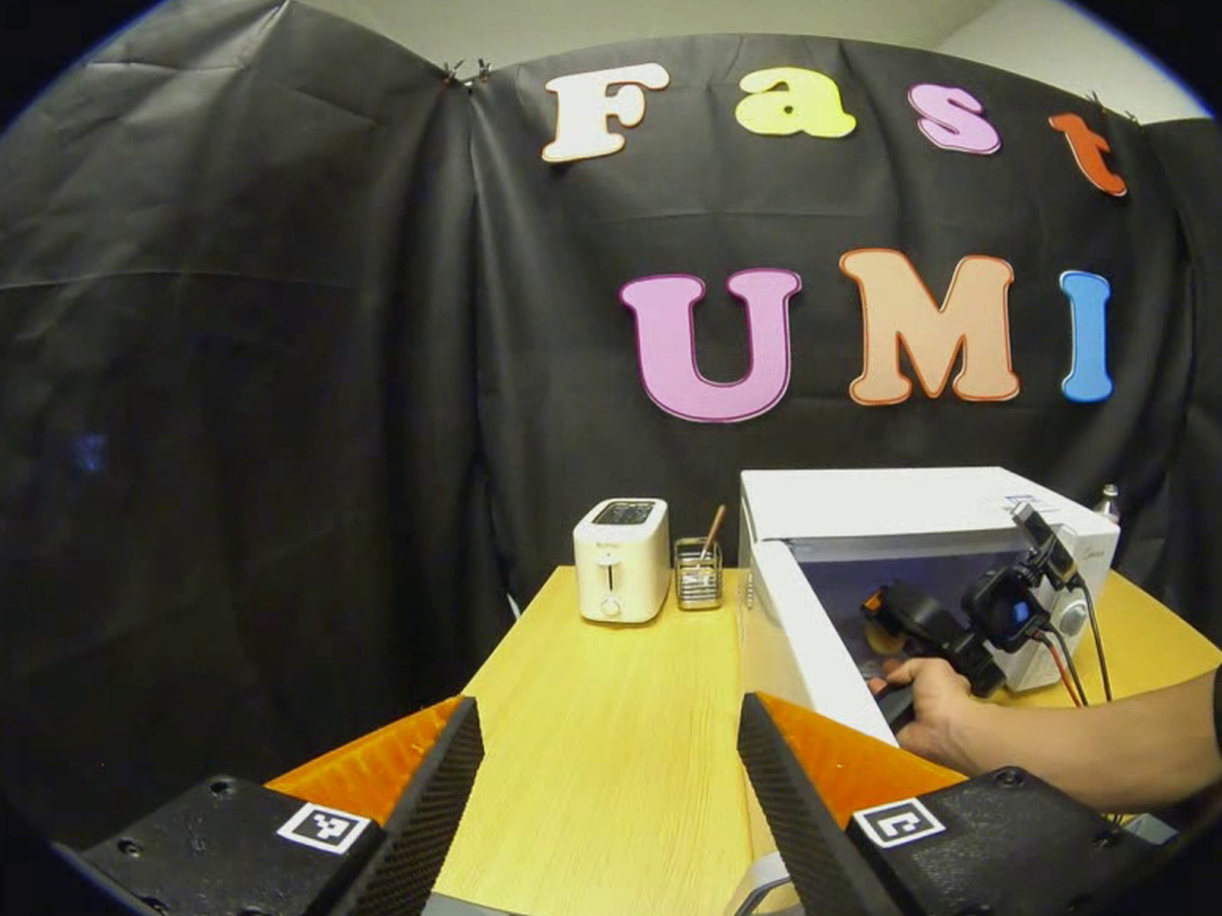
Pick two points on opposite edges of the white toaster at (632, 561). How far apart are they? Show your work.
Real span ≈ 13.0 cm
Edges: (574, 561), (667, 561)
Span in the image = 667 - 574 = 93 px
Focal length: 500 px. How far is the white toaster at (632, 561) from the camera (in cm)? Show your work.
Depth = focal length * real span / span in the image = 500 * 13.0 / 93 = 69.9 cm
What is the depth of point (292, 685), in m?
0.494
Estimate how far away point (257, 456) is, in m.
0.486
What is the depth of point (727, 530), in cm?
87.6
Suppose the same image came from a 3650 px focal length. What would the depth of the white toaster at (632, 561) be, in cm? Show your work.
Depth = focal length * real span / span in the image = 3650 * 13.0 / 93 = 510.2 cm
